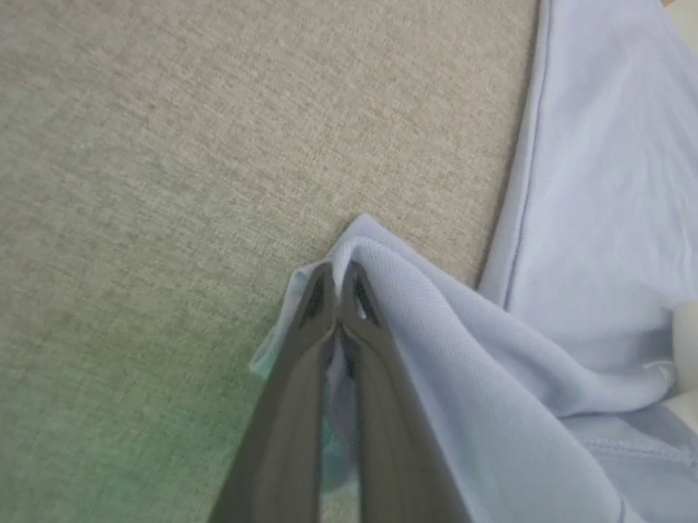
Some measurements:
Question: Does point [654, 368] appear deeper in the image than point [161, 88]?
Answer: Yes

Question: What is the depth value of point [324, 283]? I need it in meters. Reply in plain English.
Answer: Looks like 0.092 metres.

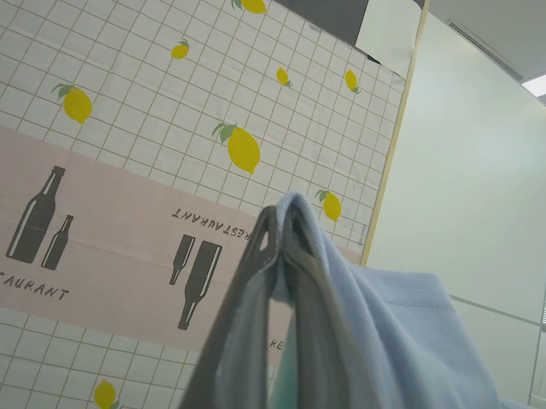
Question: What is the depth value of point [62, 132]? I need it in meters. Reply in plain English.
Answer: Looks like 0.518 metres.

